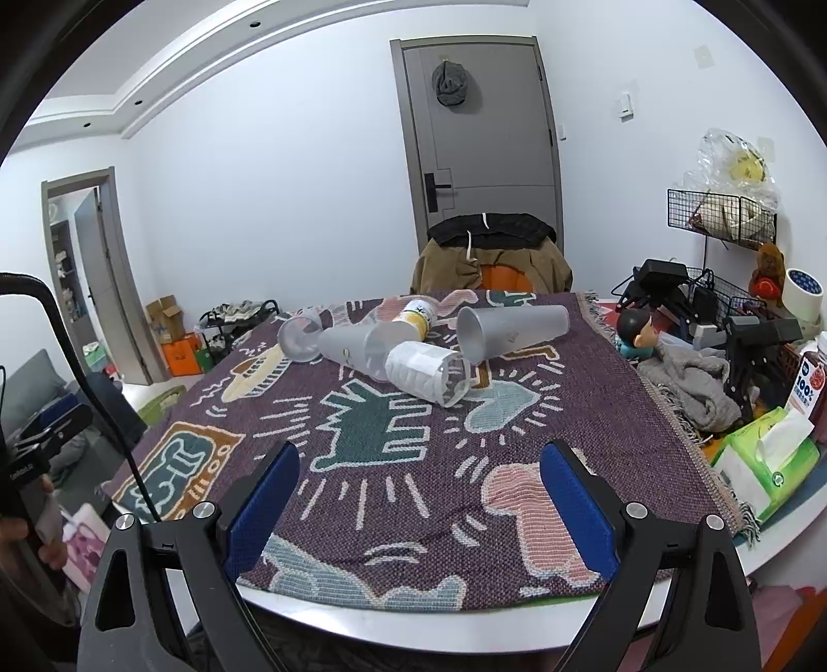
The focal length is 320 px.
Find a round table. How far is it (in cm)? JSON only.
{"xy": [465, 615], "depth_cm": 17.0}
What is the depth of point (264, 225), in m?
1.80
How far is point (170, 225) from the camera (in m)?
1.78
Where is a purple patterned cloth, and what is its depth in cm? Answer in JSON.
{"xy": [372, 413], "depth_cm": 40.0}
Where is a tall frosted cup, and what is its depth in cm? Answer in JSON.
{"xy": [515, 328], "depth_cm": 45.1}
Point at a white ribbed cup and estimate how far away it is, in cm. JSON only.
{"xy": [427, 373], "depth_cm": 37.2}
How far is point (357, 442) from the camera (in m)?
0.35
